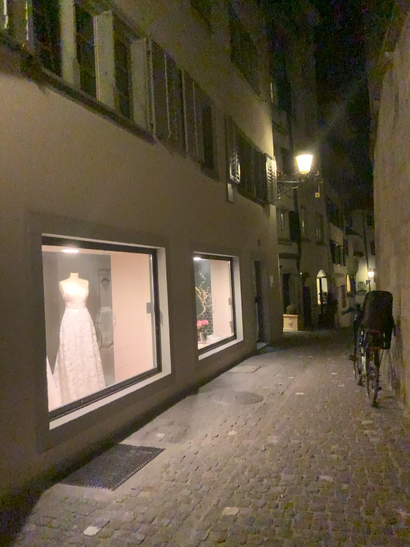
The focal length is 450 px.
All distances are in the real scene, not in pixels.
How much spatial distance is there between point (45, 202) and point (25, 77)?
1060 mm

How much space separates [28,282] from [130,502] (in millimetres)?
1853

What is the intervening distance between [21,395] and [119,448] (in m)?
1.20

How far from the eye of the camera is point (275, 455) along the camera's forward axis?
387 centimetres

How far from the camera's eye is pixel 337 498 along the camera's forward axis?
3.07m

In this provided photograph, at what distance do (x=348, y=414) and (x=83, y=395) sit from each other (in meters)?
2.80

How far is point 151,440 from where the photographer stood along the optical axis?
4.43 m

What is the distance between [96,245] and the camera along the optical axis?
4746 mm

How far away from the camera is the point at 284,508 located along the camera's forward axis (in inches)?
118

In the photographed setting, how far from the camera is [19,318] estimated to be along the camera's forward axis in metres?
3.60

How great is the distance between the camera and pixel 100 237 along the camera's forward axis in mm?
4738

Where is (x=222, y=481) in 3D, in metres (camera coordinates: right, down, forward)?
(0.14, 1.63, 3.48)

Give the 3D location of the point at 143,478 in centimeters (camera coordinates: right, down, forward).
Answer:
(-49, 168, 362)

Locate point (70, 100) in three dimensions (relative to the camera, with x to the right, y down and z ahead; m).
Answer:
(-1.29, -1.62, 4.40)

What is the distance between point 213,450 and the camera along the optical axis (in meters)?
4.07

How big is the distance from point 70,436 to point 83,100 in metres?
3.26

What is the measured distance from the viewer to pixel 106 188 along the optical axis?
4930 millimetres

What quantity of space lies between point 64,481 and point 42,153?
9.00 ft
